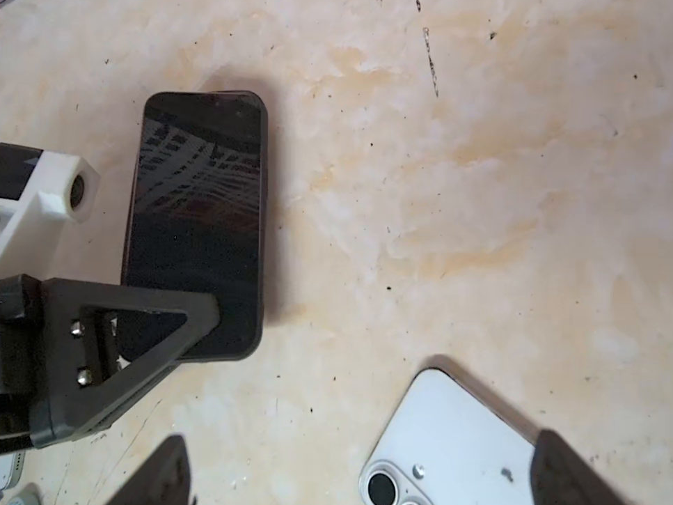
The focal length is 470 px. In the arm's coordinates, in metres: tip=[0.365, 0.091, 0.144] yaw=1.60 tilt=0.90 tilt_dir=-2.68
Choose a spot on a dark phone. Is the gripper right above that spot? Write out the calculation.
Dark phone: at (198, 196)
Going straight down, the gripper lands at: (485, 414)
Offset right in the picture: about -0.154 m
Offset up in the picture: about 0.109 m
Picture right, in the arm's axes = (cos(yaw), sin(yaw)) = (cos(1.60), sin(1.60)) = (-0.029, 1.000)
Picture up, in the arm's axes = (-sin(yaw), cos(yaw)) = (-1.000, -0.029)
Move = offset right * picture right + offset up * picture up = -0.154 * (-0.029, 1.000) + 0.109 * (-1.000, -0.029) = (-0.105, -0.157) m
New position = tip + move = (0.365, 0.091) + (-0.105, -0.157) = (0.260, -0.066) m
Distance to move = sqrt((-0.105)^2 + (-0.157)^2) = 0.189 m
Lined up (within 0.02 m)? 0.189 >= 0.02, so no
